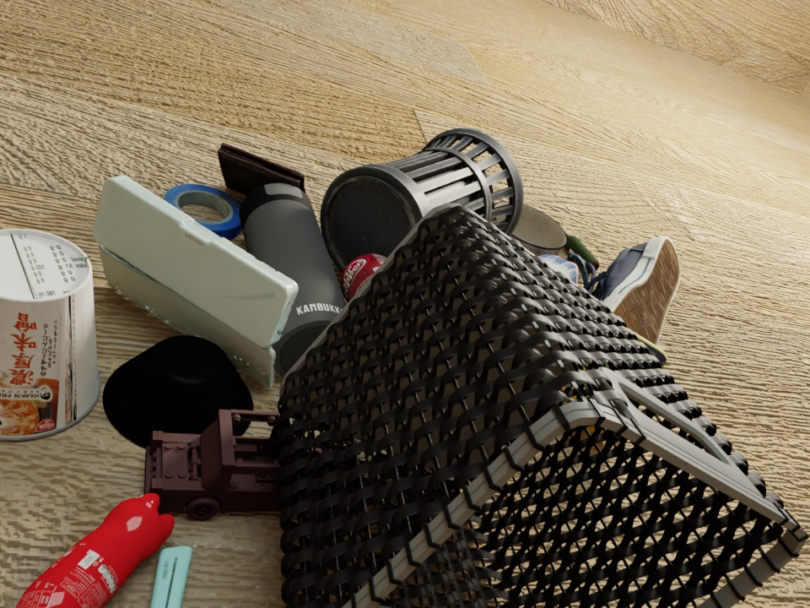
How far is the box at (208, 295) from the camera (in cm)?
68.6
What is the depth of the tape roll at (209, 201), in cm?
89.0
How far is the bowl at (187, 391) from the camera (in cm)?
65.7
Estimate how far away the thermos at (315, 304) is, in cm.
80.6
